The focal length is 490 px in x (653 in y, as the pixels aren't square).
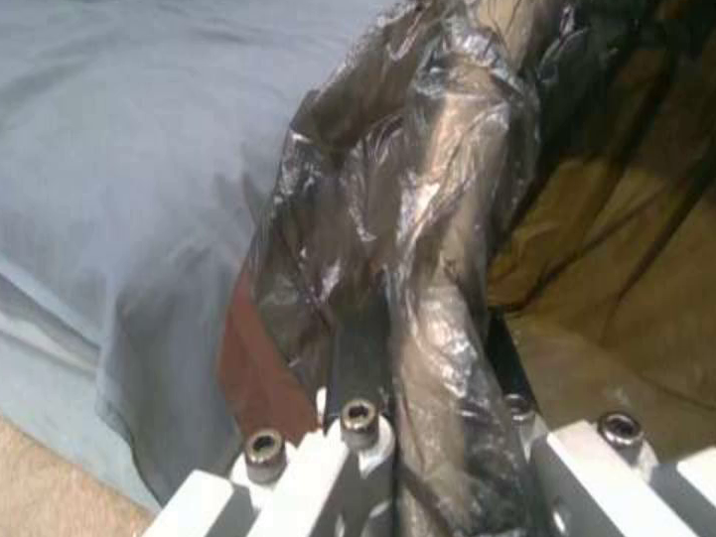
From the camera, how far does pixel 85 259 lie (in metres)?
0.340

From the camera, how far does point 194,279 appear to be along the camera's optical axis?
1.174 ft

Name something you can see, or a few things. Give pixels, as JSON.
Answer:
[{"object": "crinkled dark brown liner", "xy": [408, 222]}]

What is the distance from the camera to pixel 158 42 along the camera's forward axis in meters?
0.622

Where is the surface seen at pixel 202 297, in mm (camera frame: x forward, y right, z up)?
(363, -117, -17)

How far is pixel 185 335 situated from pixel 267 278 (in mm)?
219

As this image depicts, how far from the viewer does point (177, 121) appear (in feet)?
1.500

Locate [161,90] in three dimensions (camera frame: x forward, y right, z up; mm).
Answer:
(511, -205, 138)

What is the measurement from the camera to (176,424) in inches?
14.47

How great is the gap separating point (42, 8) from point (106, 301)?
58.1cm

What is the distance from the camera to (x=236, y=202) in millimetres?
400

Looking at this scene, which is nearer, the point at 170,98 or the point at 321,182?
the point at 321,182

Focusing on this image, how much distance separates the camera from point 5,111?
465 mm

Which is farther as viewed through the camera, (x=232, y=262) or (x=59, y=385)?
(x=59, y=385)

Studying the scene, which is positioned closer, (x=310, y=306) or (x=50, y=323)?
(x=310, y=306)

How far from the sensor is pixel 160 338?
0.343 meters

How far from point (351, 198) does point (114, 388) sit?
9.98 inches

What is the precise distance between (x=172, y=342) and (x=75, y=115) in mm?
229
